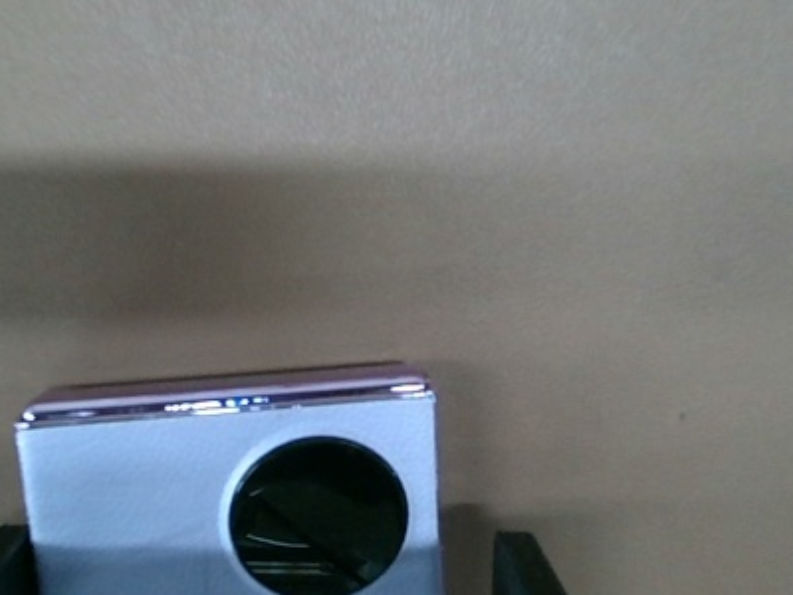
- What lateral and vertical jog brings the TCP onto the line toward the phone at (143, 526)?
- 2.1 cm left and 1.6 cm up.
